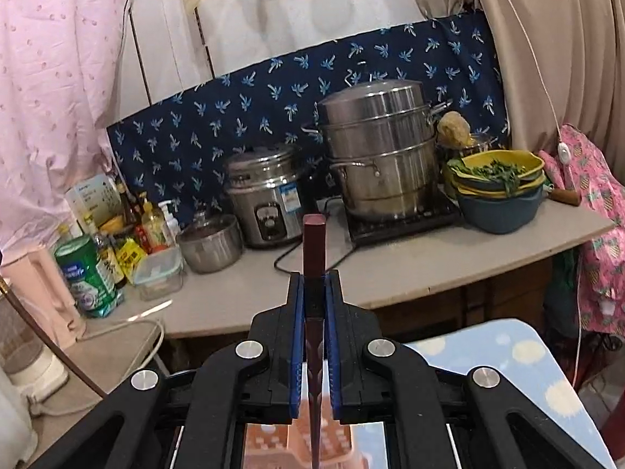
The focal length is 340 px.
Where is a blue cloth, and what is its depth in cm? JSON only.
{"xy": [172, 147], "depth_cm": 114.0}
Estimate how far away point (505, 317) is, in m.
0.762
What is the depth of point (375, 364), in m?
0.068
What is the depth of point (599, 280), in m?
0.620
